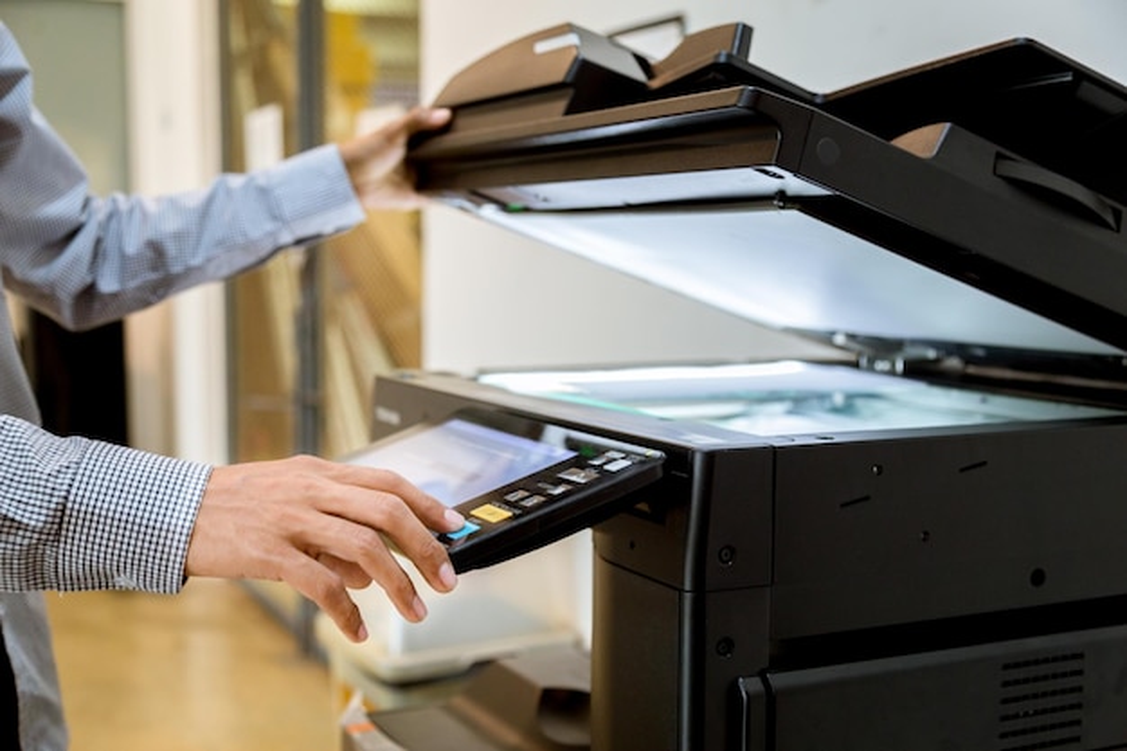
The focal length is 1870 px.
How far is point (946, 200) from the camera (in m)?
1.051
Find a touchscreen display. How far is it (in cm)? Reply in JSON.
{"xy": [461, 458], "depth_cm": 117.8}
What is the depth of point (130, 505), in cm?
107.3
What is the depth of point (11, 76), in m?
1.472
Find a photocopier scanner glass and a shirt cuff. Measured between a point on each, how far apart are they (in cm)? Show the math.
Photocopier scanner glass: at (784, 398), depth ~ 142.5 cm
Shirt cuff: at (130, 521), depth ~ 107.2 cm
Offset in the image plane ~ 42.2 cm
Depth offset = 142.5 - 107.2 = 35.3 cm
Straight-line distance = sqrt(offset in the image plane**2 + depth offset**2) = sqrt(42.2**2 + 35.3**2) = 55.0 cm
